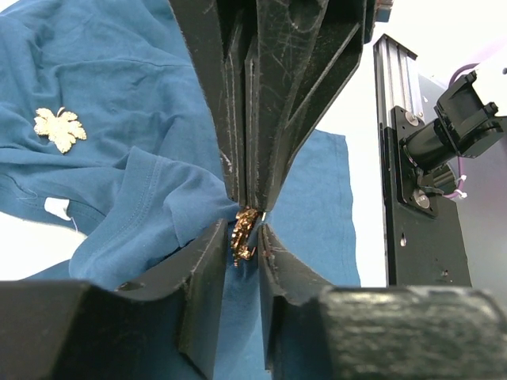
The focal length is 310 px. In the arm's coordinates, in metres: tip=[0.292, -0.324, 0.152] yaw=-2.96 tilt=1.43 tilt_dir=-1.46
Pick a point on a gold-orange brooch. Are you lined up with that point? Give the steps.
Gold-orange brooch: at (244, 233)
Going straight down, the gripper lands at: (241, 229)
Offset right in the picture ≈ -0.002 m
Offset up in the picture ≈ -0.006 m
Picture right, in the arm's axes = (cos(yaw), sin(yaw)) = (cos(-2.96), sin(-2.96)) = (-0.984, -0.181)
Picture up, in the arm's axes = (-sin(yaw), cos(yaw)) = (0.181, -0.984)
Move = offset right · picture right + offset up · picture up = -0.002 · (-0.984, -0.181) + (-0.006) · (0.181, -0.984) = (0.001, 0.006) m
Goal = tip + move = (0.292, -0.324) + (0.001, 0.006) = (0.293, -0.318) m
Distance to move = √(0.001² + 0.006²) = 0.006 m
Lined up (within 0.02 m)? 0.006 < 0.02, so yes
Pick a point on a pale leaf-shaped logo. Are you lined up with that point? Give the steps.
Pale leaf-shaped logo: at (59, 128)
Going straight down, the gripper lands at: (241, 229)
Offset right in the picture ≈ -0.124 m
Offset up in the picture ≈ 0.121 m
Picture right, in the arm's axes = (cos(yaw), sin(yaw)) = (cos(-2.96), sin(-2.96)) = (-0.984, -0.181)
Picture up, in the arm's axes = (-sin(yaw), cos(yaw)) = (0.181, -0.984)
Move = offset right · picture right + offset up · picture up = -0.124 · (-0.984, -0.181) + 0.121 · (0.181, -0.984) = (0.144, -0.097) m
Goal = tip + move = (0.292, -0.324) + (0.144, -0.097) = (0.436, -0.421) m
Distance to move = √(0.144² + (-0.097)²) = 0.174 m
Lined up (within 0.02 m)? 0.174 ≥ 0.02, so no
